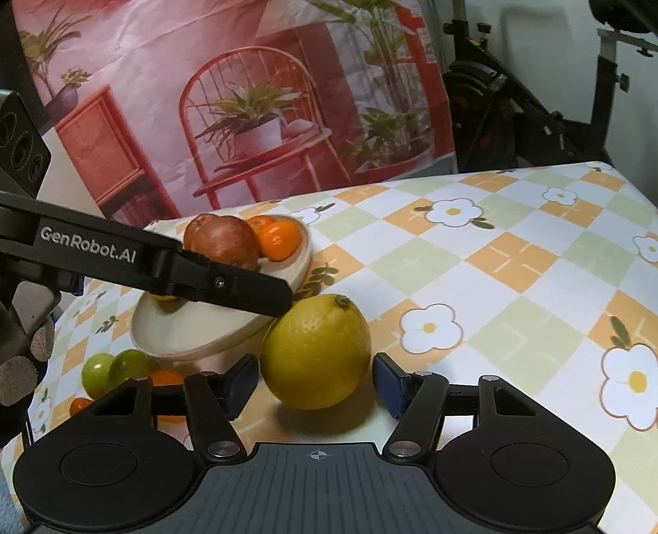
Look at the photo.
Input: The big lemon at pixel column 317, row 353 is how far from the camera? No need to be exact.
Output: 13 cm.
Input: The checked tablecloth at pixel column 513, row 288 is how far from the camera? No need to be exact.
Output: 18 cm.
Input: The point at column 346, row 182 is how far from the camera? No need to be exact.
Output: 101 cm.
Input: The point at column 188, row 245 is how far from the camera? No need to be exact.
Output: 30 cm.
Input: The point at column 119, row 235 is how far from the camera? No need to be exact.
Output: 8 cm.
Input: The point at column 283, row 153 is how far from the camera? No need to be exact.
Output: 88 cm.
